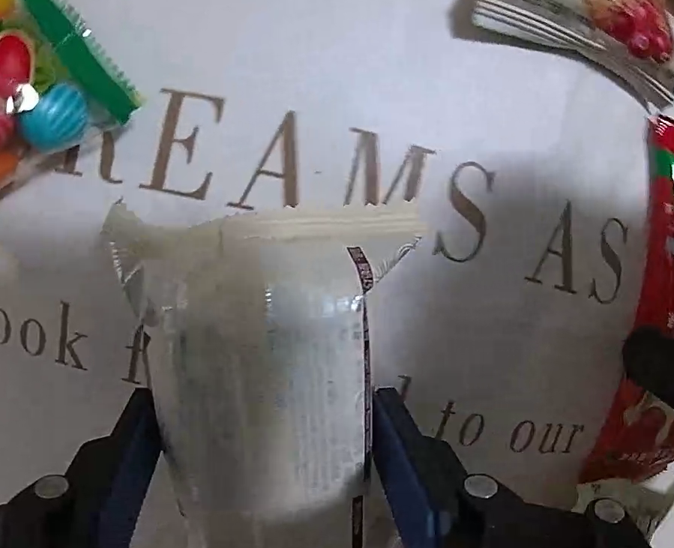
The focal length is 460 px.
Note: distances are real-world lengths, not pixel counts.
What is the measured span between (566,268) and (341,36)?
0.334 ft

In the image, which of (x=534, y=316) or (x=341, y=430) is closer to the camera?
(x=341, y=430)

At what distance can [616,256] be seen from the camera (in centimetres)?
14.5

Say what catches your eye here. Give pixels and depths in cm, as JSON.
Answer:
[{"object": "lettered tablecloth", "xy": [410, 52], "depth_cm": 12.4}]

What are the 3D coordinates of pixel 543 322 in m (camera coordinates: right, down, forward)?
(0.069, 0.016, 0.141)

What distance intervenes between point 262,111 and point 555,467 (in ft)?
0.534

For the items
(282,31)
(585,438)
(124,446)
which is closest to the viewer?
(124,446)

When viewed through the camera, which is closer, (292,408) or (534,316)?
(292,408)

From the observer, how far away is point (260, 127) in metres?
0.120

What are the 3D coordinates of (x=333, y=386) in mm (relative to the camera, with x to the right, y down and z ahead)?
(0, 24, 96)

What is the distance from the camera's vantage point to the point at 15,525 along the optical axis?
0.054m

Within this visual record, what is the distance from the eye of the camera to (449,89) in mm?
127

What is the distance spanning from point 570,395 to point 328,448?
0.335 feet

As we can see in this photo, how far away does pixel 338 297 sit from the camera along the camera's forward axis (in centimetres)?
9.4

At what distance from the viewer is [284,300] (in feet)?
0.299

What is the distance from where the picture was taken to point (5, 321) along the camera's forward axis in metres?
0.112

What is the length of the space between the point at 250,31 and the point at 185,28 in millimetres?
19

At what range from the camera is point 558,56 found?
0.131m
